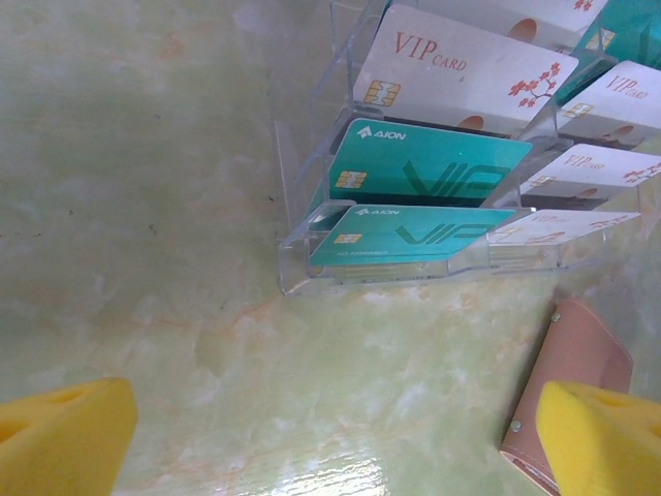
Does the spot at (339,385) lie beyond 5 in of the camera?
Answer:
yes
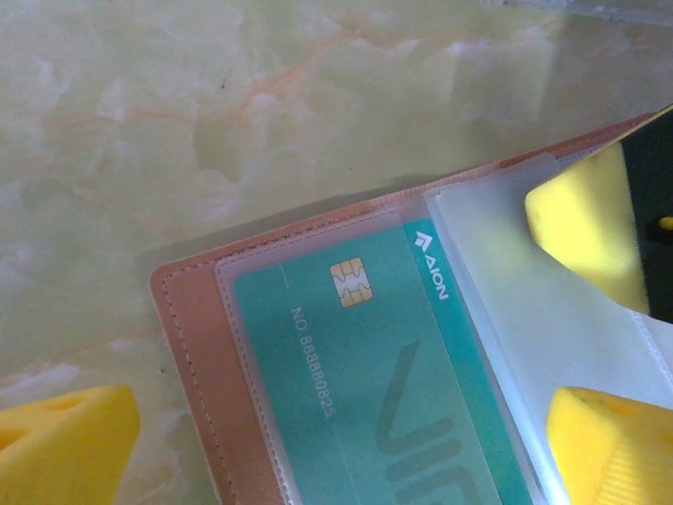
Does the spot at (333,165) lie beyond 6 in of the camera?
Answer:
no
